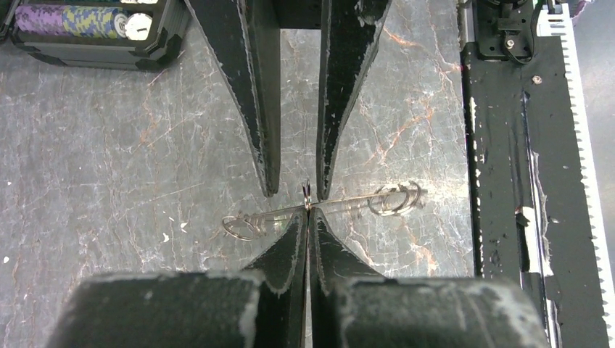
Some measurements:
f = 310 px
How far must the arm move sideways so the gripper is aligned with the poker chip case at pixel column 84, row 43?
[A] right: 0.276 meters
[B] left: 0.276 meters

[B] left: 0.276 meters

What's the along-axis gap between the gripper tips and the poker chip case at pixel column 84, row 43?
[A] 0.959 meters
[B] 0.643 meters
[C] 0.289 meters
[D] 0.431 meters

[C] 0.289 meters

